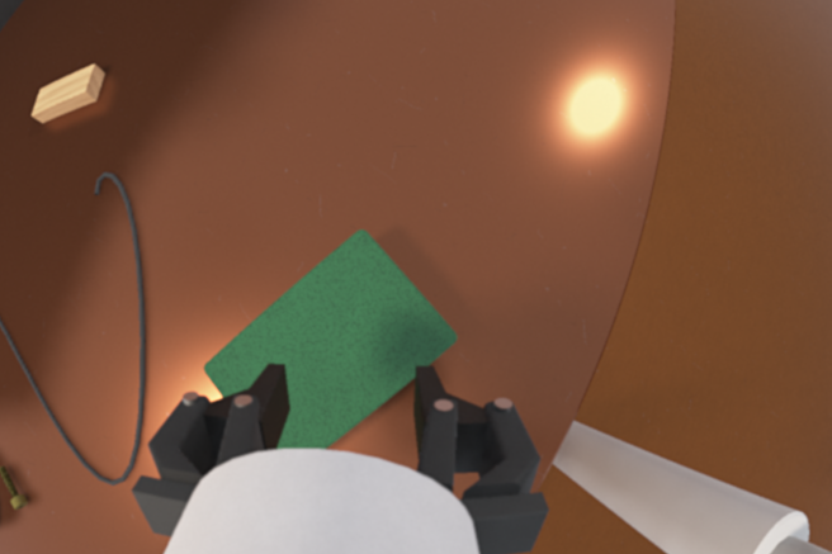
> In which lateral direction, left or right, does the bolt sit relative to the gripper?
For the bolt, it's left.
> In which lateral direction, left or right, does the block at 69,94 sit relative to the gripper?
For the block at 69,94, it's left.
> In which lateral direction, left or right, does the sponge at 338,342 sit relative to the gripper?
For the sponge at 338,342, it's left.
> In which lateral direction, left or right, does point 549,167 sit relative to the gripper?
For point 549,167, it's right.
